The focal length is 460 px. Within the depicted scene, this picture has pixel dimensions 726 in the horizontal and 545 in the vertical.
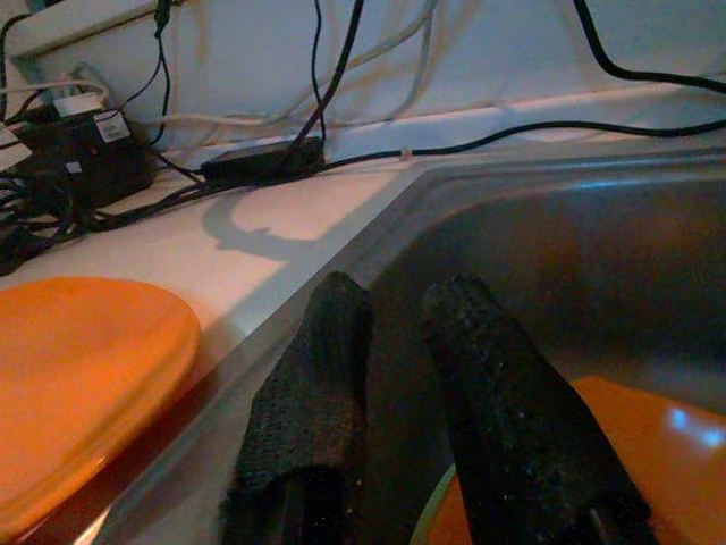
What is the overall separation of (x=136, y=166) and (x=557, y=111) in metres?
0.510

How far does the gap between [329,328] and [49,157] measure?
0.619 m

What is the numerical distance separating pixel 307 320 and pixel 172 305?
175 millimetres

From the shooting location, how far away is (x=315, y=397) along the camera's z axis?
0.063m

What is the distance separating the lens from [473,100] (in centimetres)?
41.6

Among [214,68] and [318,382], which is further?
[214,68]

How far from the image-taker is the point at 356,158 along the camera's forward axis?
0.457m

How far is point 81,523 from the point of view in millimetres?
139

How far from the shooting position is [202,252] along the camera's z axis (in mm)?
348

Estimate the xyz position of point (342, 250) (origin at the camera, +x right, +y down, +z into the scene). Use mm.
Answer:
(-13, -11, 295)

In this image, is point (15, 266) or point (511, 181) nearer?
point (511, 181)

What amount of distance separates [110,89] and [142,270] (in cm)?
41.7

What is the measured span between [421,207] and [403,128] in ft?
0.483

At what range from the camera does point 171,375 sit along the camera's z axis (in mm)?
179

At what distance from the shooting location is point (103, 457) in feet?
0.475

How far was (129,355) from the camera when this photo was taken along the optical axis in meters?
0.205

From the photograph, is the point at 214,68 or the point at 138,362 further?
the point at 214,68

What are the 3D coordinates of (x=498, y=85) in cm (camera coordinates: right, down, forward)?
(12.2, -16.2, 40.0)

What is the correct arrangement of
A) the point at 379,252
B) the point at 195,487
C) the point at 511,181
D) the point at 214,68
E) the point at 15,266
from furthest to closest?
the point at 214,68
the point at 15,266
the point at 511,181
the point at 379,252
the point at 195,487

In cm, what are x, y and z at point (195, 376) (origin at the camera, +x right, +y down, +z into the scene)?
(-7.3, 4.8, 19.9)

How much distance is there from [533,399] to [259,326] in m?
0.183

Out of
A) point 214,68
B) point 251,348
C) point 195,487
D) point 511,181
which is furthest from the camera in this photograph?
point 214,68

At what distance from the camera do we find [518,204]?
329mm
